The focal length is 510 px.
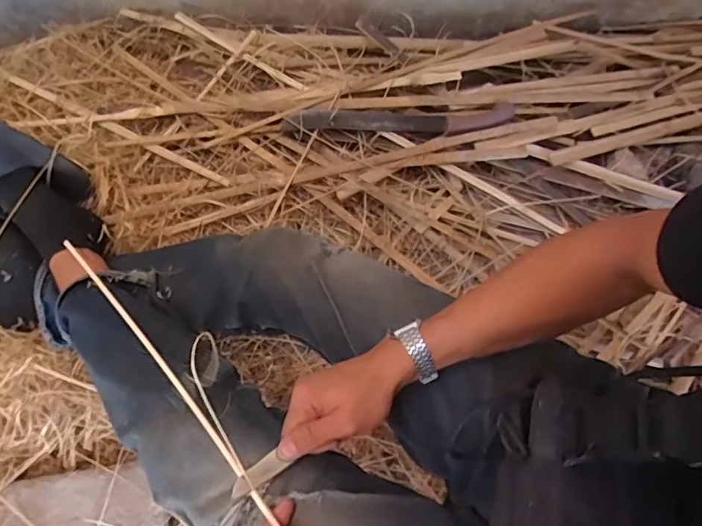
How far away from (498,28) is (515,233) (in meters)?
0.475

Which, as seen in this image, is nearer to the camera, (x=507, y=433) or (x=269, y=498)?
(x=507, y=433)

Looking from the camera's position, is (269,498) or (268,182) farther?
(268,182)

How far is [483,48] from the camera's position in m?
0.946

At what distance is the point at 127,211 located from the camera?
0.832 metres

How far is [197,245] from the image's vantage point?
0.712 metres

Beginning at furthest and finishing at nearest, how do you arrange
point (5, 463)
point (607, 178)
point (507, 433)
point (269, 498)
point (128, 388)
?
point (607, 178)
point (5, 463)
point (128, 388)
point (269, 498)
point (507, 433)

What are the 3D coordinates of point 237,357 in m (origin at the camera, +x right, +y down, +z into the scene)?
(-0.174, 0.143, 0.789)

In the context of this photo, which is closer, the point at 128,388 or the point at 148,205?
the point at 128,388

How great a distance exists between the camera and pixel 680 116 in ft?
3.330

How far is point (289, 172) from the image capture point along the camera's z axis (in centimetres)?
85.3

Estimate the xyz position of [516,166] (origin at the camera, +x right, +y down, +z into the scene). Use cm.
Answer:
(29.7, -17.7, 91.4)

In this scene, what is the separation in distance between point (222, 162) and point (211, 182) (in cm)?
5.3

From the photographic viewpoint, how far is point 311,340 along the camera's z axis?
0.617 metres

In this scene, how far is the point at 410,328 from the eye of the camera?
0.497 meters

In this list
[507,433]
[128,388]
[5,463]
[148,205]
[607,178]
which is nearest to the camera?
[507,433]

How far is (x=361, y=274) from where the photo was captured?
0.598m

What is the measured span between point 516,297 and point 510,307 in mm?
11

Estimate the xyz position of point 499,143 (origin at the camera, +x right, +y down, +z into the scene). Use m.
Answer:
(0.259, -0.212, 0.883)

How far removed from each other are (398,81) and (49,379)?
739 mm

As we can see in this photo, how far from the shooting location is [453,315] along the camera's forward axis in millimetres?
497

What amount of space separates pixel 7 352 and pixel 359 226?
572mm

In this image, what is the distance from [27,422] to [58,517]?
0.134 metres
